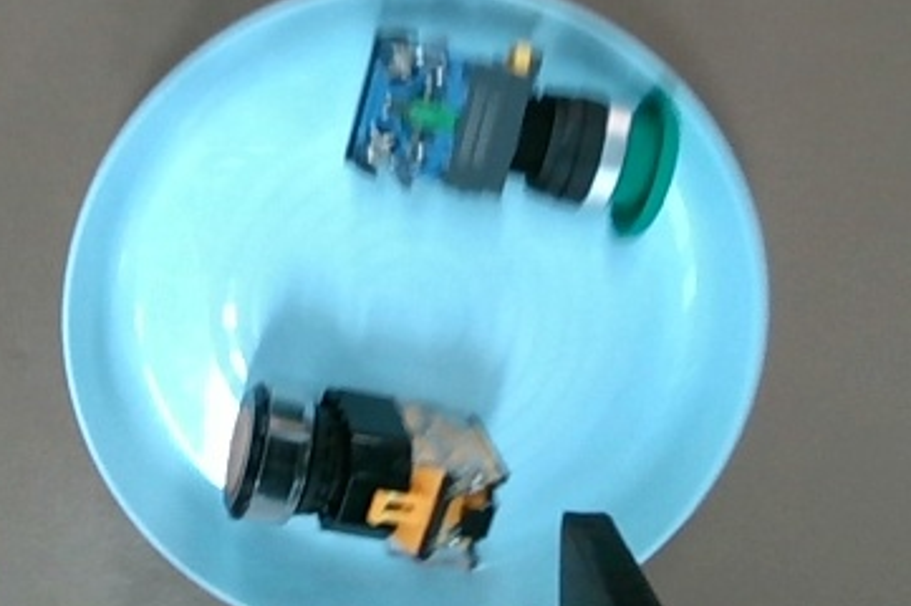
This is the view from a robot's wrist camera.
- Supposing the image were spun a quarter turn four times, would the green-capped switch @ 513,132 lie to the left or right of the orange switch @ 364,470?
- Right
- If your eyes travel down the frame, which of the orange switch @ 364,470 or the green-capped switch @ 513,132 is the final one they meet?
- The orange switch
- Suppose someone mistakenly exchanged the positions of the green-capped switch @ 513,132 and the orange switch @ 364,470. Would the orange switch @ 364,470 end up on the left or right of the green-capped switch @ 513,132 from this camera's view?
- Right
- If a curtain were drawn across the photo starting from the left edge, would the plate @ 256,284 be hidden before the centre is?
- Yes
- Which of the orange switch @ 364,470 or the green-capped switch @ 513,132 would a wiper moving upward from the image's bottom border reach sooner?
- The orange switch
